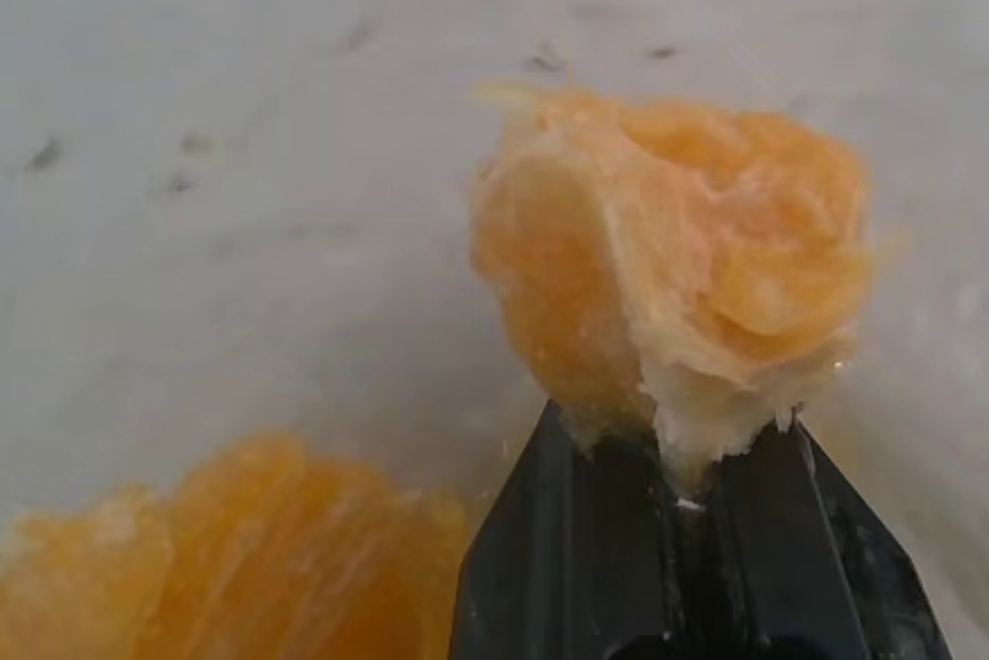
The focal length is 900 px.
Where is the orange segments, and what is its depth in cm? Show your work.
Position in the image: (668, 255)
Opposite edges: (472, 263), (856, 319)
Span in pixels = √((856 - 472)² + (319 - 263)²) = 388 px
Actual span ≈ 3.4 cm
Depth = focal length × actual span / span in pixels = 900 × 3.4 / 388 = 7.9 cm
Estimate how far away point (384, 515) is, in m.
0.086
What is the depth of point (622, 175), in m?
0.076
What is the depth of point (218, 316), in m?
0.124
